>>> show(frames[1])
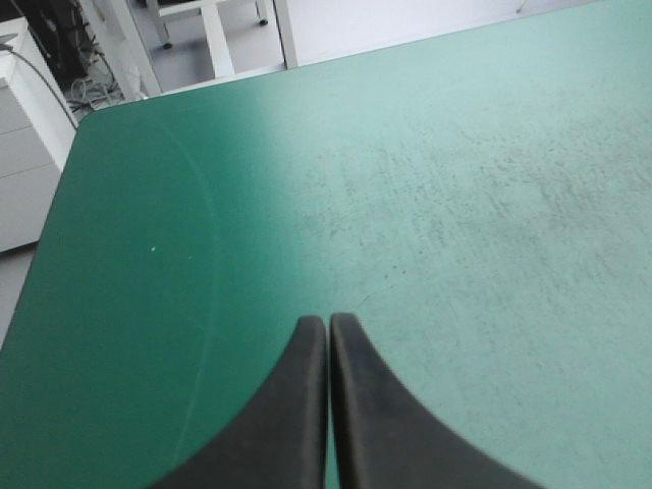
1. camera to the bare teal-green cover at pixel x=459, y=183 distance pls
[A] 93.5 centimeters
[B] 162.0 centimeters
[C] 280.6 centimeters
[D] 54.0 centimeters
D
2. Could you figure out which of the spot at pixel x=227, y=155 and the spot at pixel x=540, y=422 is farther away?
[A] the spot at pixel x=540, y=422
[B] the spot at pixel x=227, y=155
B
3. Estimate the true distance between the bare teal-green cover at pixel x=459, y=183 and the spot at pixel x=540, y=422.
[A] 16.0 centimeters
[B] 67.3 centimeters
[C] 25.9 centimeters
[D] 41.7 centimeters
C
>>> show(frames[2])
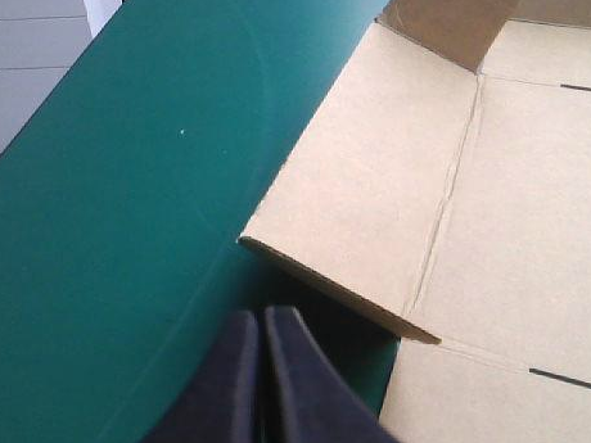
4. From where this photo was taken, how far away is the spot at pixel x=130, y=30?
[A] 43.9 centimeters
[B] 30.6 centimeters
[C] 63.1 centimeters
C
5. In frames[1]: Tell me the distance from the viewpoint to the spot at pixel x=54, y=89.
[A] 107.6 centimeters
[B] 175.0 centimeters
B
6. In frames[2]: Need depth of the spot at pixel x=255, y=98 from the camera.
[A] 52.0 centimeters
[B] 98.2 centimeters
A
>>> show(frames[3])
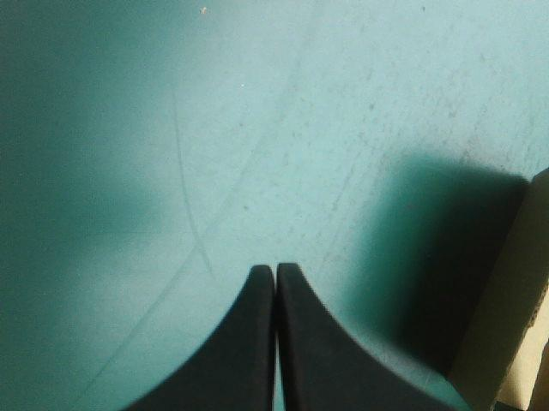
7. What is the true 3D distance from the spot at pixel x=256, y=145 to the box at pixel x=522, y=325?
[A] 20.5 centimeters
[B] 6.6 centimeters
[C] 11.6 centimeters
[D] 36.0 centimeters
A
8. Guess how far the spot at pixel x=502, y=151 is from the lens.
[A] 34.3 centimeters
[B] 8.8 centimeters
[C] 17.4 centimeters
A
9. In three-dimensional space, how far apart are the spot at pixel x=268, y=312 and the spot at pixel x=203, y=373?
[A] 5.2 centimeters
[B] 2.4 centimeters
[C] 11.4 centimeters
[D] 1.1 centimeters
B
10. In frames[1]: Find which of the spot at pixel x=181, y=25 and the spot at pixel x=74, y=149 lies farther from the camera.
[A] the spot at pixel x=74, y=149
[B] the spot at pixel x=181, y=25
B
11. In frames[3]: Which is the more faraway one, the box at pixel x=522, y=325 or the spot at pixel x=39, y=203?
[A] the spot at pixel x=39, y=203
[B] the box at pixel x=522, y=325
B
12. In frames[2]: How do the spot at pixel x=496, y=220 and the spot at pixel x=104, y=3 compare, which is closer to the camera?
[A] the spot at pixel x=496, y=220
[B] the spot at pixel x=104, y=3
A
